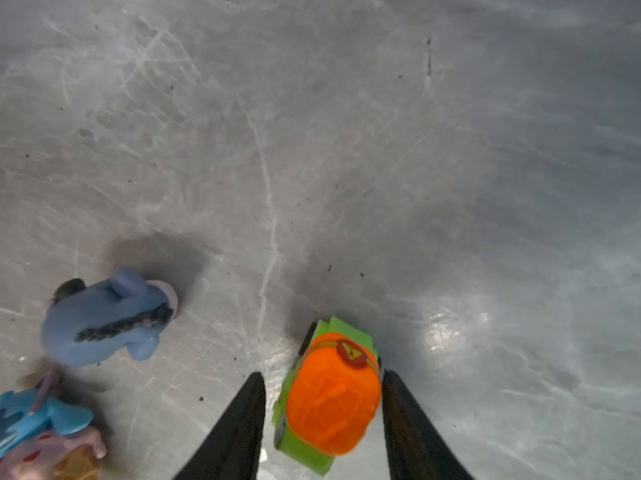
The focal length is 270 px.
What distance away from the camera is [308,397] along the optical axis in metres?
0.08

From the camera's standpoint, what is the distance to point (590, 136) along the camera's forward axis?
9.3 cm

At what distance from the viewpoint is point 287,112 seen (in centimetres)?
10.7

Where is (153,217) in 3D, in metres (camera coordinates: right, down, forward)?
(-0.074, -0.010, 0.121)

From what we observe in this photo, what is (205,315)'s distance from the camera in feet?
0.40

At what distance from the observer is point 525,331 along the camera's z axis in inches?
4.04

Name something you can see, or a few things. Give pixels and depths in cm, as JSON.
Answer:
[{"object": "floor", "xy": [447, 166], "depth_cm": 10.0}]

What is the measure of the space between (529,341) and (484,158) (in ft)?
0.22

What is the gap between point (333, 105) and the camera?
0.10 meters

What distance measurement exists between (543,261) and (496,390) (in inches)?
1.98

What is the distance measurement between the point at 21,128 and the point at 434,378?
0.21 metres

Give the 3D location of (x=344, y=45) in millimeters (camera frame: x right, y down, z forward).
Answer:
(9, -70, 101)

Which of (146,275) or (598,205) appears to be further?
(146,275)

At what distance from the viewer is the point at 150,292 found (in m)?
0.10

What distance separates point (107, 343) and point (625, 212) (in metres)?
0.19

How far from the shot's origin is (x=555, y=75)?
9.2cm

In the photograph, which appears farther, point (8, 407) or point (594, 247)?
point (8, 407)
